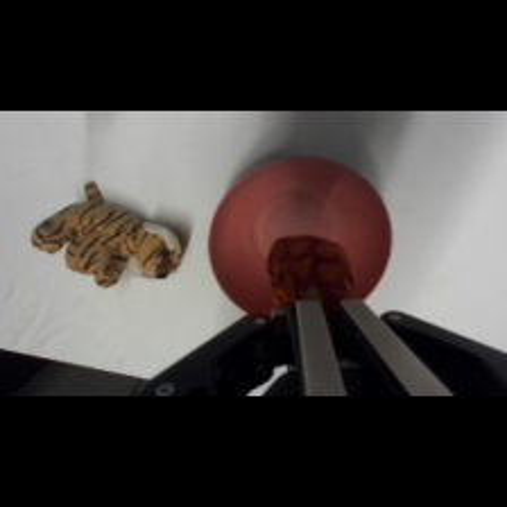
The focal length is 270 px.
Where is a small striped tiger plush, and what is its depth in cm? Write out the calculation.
Pixel: (105, 241)
Edges: (89, 275), (128, 212)
Size in the image = sqrt((128 - 89)^2 + (275 - 212)^2) = 74 px
Real size ≈ 7.6 cm
Distance from the camera = focal length * real size / size in the image = 270 * 7.6 / 74 = 27.7 cm
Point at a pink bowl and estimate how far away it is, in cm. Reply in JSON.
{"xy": [340, 198], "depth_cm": 27.6}
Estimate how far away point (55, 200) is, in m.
0.315
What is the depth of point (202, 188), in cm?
30.0
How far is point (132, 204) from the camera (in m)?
0.311
